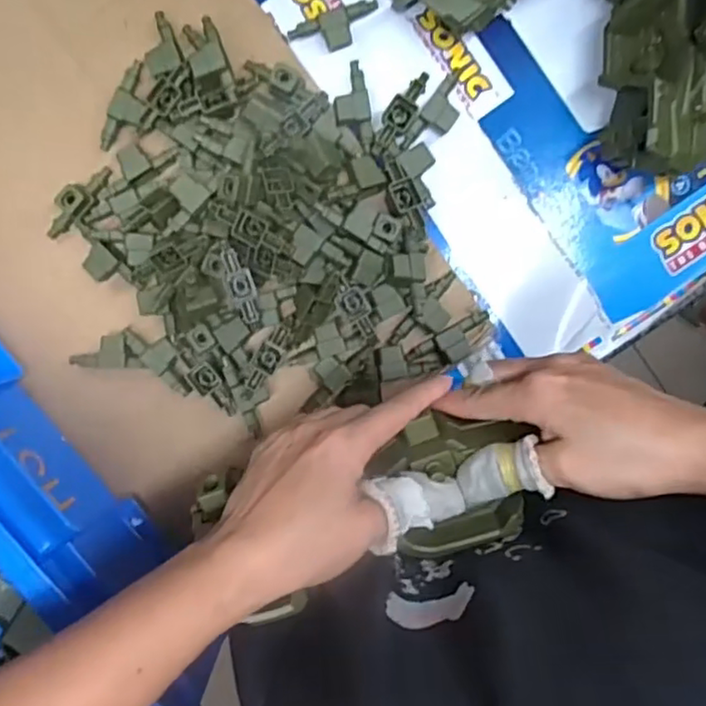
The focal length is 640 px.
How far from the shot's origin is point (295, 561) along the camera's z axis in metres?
0.28

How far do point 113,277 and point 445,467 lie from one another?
12.34 inches

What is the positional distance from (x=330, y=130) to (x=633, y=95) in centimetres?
20.6

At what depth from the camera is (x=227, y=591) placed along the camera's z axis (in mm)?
268

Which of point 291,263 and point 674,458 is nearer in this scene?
point 674,458

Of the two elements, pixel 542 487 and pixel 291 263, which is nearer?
pixel 542 487

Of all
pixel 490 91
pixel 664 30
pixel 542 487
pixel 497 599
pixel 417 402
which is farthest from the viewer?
pixel 490 91

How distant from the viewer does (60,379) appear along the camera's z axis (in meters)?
0.49

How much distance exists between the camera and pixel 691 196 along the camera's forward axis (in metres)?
0.49

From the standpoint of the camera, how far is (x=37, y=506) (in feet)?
1.28

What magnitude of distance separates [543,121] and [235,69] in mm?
234

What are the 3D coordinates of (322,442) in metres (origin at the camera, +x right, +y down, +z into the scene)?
(-0.014, 0.041, 0.295)

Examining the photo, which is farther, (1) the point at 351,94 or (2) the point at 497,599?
(1) the point at 351,94

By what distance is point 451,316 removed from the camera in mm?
480

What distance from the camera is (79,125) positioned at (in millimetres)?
483

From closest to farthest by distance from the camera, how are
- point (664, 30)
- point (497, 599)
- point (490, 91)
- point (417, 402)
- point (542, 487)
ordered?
point (497, 599) < point (542, 487) < point (417, 402) < point (664, 30) < point (490, 91)

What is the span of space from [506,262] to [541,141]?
0.09 m

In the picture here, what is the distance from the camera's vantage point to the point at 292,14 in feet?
1.57

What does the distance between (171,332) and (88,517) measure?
0.15m

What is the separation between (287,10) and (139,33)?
0.366 feet

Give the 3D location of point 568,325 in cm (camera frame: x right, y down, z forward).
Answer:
(16.5, -2.1, 49.5)

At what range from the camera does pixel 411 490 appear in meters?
0.30

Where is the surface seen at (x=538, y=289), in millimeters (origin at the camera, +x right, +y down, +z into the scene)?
(143, -49, 495)
